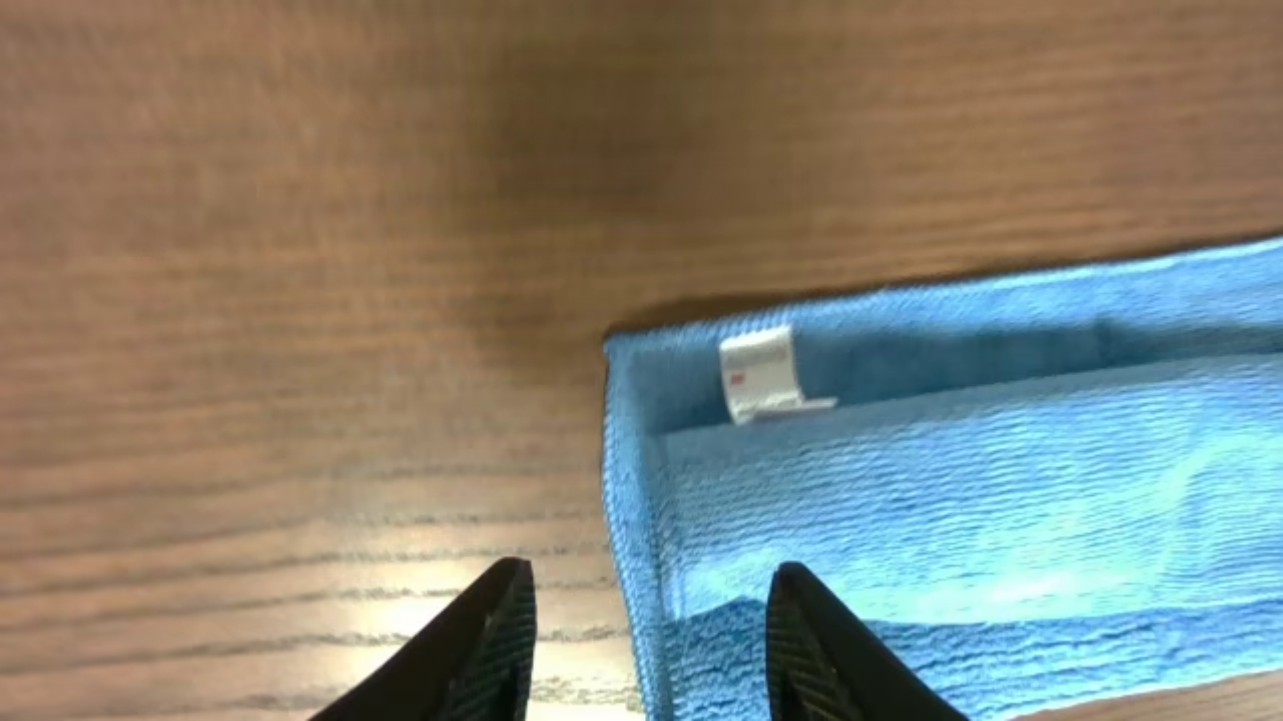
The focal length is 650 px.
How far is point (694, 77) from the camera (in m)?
0.172
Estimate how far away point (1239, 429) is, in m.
0.178
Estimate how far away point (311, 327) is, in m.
0.163
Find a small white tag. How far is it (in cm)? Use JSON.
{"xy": [758, 371], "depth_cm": 17.7}
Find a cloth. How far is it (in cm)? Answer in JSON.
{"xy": [1027, 493], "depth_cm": 16.6}
